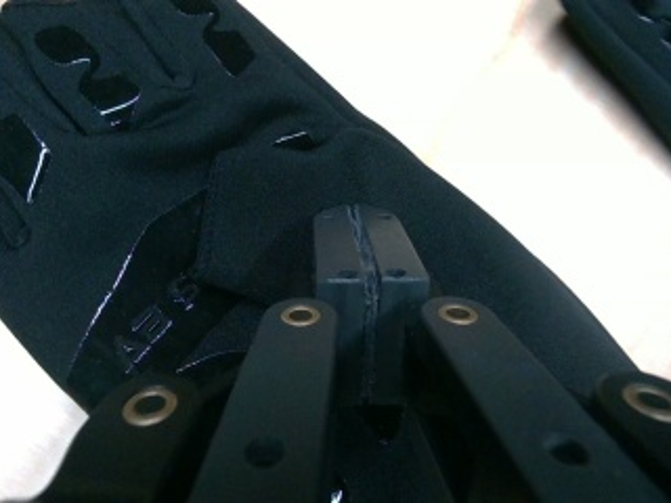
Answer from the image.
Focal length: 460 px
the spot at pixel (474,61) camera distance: 5.6 in
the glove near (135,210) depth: 4.0 in
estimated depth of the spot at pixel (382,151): 4.6 in
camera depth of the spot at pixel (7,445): 3.8 in
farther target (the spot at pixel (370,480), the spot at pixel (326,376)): the spot at pixel (370,480)
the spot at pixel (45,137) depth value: 4.0 in
